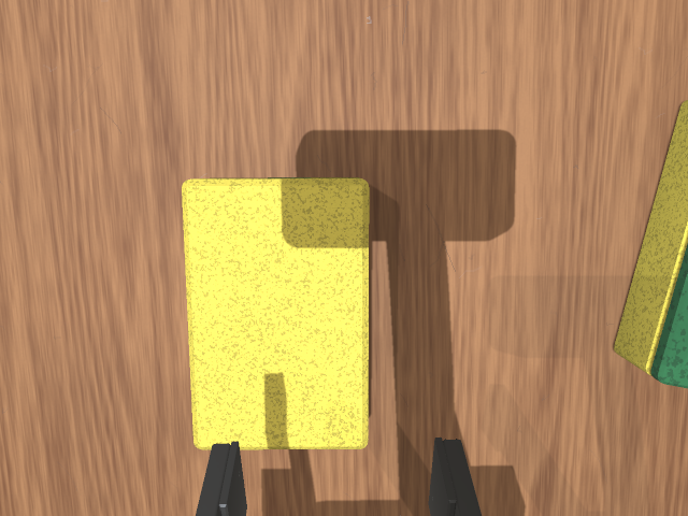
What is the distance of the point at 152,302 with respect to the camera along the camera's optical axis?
20.5 cm

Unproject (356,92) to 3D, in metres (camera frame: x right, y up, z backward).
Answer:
(0.004, 0.057, -0.194)

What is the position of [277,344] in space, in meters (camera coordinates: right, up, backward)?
(-0.020, -0.027, -0.171)

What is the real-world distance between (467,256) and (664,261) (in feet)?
0.209

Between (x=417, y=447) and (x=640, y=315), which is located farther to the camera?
(x=417, y=447)

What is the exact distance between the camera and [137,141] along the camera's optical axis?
196mm

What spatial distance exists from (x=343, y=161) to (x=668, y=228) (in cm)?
11.1

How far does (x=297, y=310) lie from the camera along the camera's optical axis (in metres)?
0.169

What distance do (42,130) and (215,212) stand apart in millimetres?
81

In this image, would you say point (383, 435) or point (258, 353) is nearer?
point (258, 353)

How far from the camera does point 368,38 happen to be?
191 millimetres

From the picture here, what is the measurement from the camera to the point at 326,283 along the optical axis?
16.8cm

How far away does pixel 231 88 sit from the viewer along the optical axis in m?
0.193

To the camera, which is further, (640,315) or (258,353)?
(640,315)

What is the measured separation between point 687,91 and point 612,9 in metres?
0.039

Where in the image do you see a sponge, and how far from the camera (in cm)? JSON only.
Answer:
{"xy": [277, 311], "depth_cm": 16.9}

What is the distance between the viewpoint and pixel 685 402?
0.212 m

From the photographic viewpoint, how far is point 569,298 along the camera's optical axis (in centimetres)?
20.6
